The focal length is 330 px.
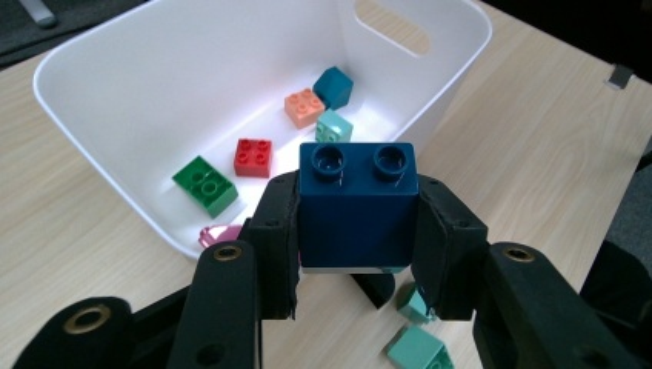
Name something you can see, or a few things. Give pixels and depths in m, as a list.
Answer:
- dark blue two-stud brick [357,203]: 0.087 m
- white bin [76,116]: 0.208 m

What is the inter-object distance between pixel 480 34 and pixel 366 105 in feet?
0.50

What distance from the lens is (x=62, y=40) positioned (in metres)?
1.32

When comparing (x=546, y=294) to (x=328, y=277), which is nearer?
(x=546, y=294)

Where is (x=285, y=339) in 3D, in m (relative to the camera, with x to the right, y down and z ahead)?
(-0.031, 0.119, 0.257)

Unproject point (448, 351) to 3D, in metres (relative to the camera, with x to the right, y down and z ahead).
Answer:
(0.096, 0.131, 0.261)

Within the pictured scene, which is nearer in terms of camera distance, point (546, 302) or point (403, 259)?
point (546, 302)

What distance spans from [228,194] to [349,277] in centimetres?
12.7

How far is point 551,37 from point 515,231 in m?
0.33

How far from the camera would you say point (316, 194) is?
8.7cm

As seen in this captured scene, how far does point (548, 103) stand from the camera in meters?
0.41

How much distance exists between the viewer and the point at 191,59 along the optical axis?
0.878 feet

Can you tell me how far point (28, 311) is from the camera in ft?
0.84

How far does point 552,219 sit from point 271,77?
31.8 centimetres

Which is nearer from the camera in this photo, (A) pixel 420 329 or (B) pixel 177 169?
(A) pixel 420 329

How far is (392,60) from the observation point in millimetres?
320

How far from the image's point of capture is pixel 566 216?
329mm

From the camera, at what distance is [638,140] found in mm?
386
